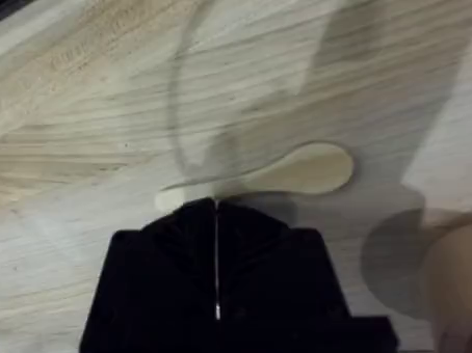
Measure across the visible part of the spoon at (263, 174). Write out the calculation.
True size: about 10.9 cm
Endpoints: (159, 190), (354, 162)
Size in the image = sqrt((354 - 159)^2 + (190 - 162)^2) = 197 px
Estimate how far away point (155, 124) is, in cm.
21.4
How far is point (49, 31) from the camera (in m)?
0.22
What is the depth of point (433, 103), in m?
0.16
